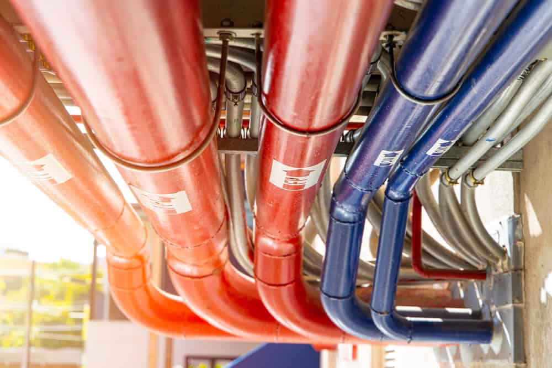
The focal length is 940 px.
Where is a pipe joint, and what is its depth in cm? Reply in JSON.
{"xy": [128, 270], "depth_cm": 261.8}
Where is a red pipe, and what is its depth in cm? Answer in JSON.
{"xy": [418, 254], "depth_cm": 251.7}
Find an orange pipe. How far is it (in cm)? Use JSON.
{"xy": [154, 302], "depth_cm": 280.3}
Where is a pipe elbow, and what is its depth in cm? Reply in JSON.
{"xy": [351, 318], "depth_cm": 251.7}
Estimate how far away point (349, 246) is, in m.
2.35
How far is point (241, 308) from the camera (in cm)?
267.6
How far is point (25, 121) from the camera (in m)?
1.72
